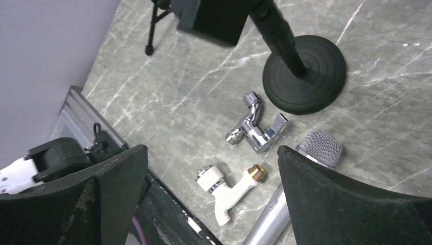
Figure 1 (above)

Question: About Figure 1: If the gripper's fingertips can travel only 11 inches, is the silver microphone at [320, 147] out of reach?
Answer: no

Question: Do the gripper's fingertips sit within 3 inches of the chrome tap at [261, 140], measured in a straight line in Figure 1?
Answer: no

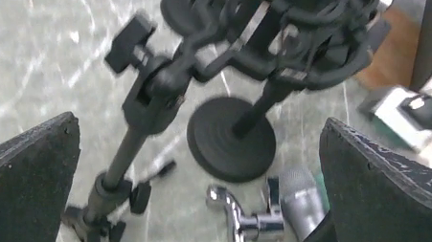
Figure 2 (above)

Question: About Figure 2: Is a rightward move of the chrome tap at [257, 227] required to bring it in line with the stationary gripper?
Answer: no

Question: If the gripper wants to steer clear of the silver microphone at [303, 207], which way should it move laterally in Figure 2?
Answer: left

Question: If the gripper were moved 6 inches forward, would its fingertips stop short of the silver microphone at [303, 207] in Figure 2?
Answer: no

